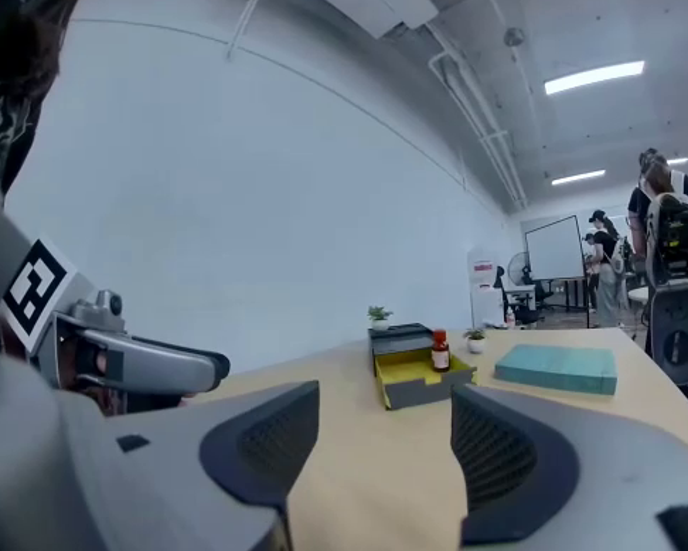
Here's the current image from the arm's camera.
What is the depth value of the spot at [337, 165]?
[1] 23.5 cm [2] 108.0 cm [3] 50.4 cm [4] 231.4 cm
[2] 108.0 cm
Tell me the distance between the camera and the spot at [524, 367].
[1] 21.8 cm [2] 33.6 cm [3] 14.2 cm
[2] 33.6 cm
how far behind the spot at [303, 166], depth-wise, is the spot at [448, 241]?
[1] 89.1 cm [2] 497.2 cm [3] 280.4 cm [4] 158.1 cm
[1] 89.1 cm
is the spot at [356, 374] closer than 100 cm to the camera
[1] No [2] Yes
[2] Yes
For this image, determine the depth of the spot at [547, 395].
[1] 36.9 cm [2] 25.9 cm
[2] 25.9 cm
